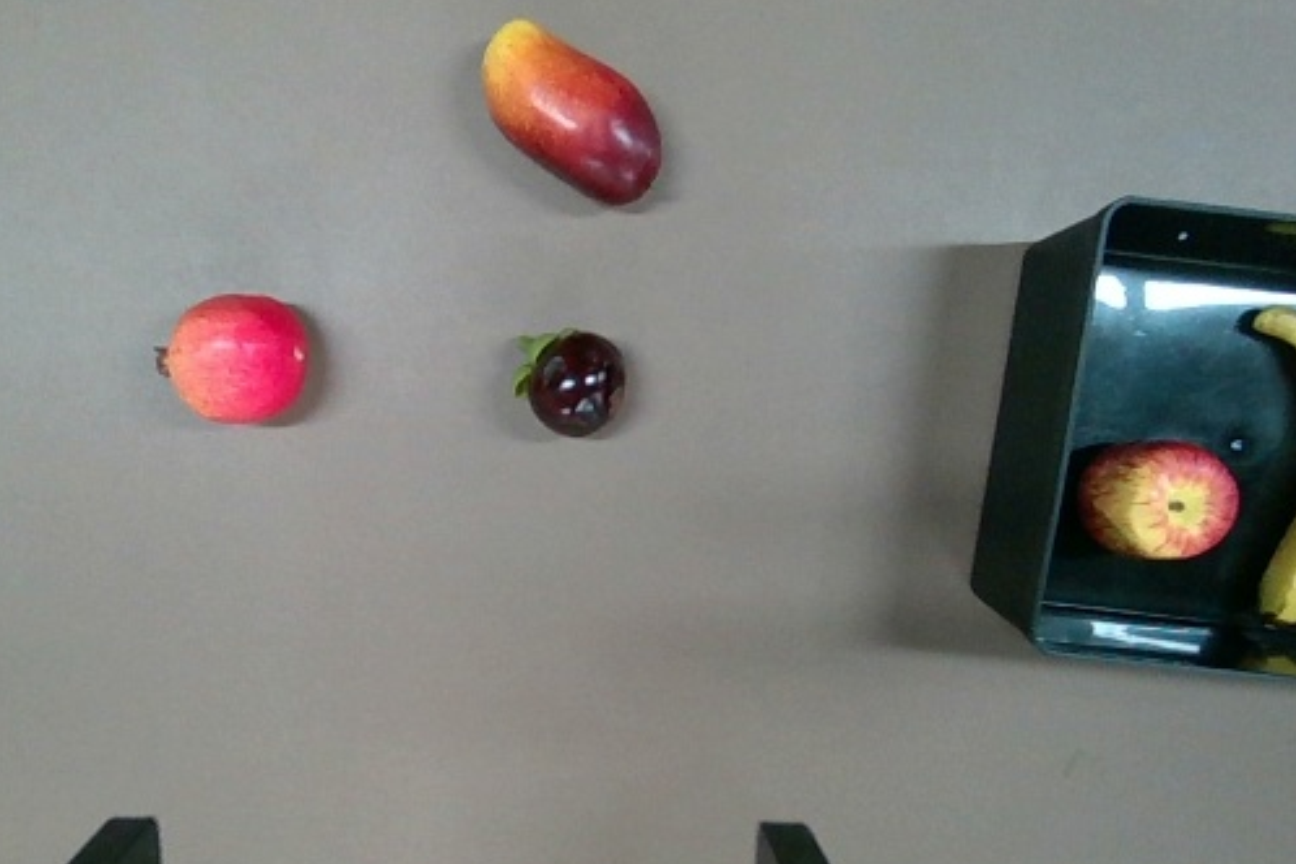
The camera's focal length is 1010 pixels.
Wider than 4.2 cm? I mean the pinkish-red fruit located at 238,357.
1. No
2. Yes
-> 2.
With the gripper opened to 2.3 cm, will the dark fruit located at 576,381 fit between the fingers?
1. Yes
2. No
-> 2.
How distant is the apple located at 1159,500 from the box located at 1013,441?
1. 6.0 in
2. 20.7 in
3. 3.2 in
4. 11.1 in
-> 3.
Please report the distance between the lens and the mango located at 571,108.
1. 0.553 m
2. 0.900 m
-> 1.
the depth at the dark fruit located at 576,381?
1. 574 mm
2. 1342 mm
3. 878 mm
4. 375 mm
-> 1.
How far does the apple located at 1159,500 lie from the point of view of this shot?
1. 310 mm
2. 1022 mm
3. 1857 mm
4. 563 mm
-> 4.
